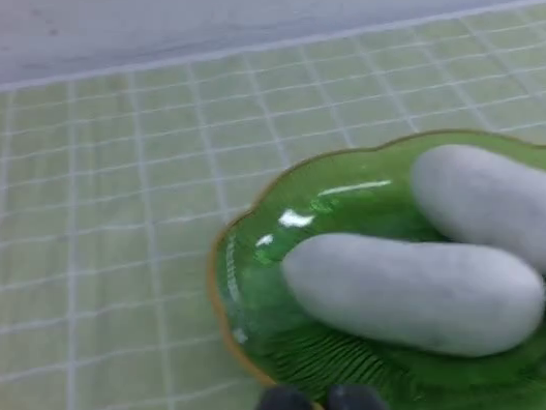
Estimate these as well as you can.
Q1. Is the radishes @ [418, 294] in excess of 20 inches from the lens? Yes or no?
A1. No.

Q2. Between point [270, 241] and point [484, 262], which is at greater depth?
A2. Point [270, 241].

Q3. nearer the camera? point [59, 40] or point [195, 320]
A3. Point [195, 320].

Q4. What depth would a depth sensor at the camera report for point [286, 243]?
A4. Approx. 19.9 inches.

